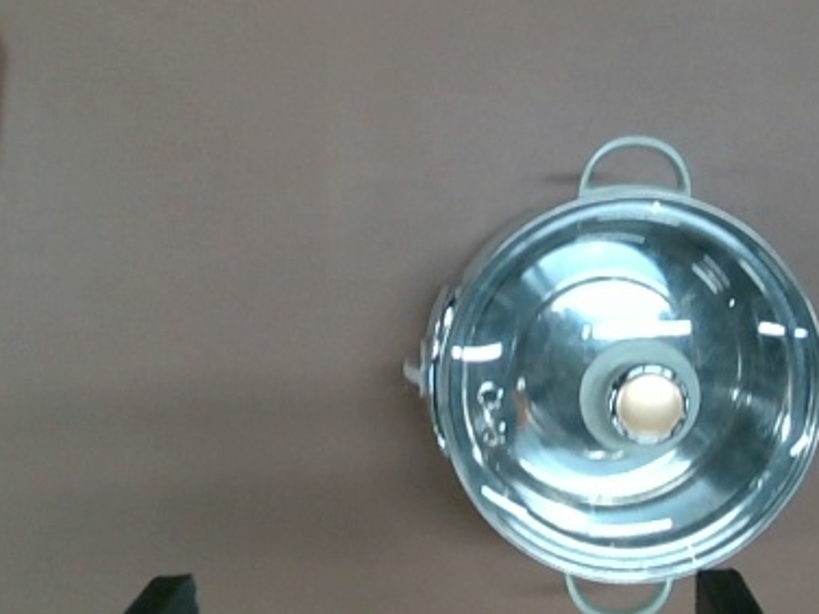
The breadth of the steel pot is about 9.6 in.
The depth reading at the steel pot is 18.7 in.
